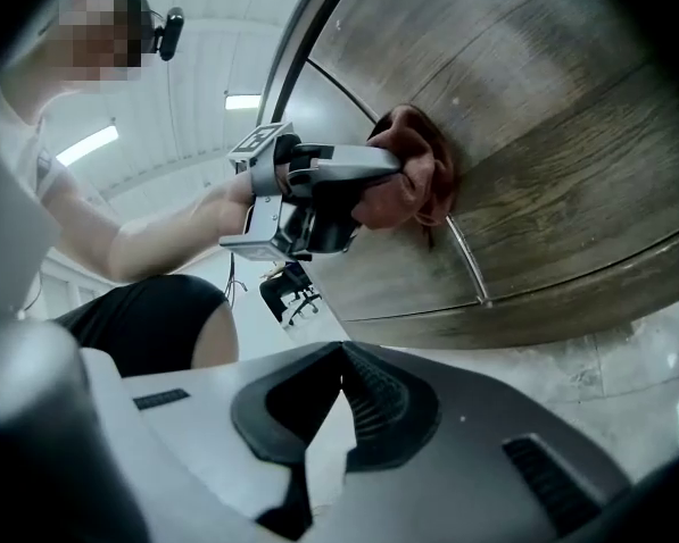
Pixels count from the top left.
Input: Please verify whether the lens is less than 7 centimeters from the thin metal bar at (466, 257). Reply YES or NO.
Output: NO.
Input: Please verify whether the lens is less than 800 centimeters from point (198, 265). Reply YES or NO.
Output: YES.
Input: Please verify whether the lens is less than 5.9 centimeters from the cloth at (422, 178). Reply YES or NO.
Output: NO.
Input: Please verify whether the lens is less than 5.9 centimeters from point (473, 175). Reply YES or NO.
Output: NO.
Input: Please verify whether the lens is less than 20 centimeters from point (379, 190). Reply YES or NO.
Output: YES.
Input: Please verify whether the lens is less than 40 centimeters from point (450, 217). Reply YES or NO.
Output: YES.
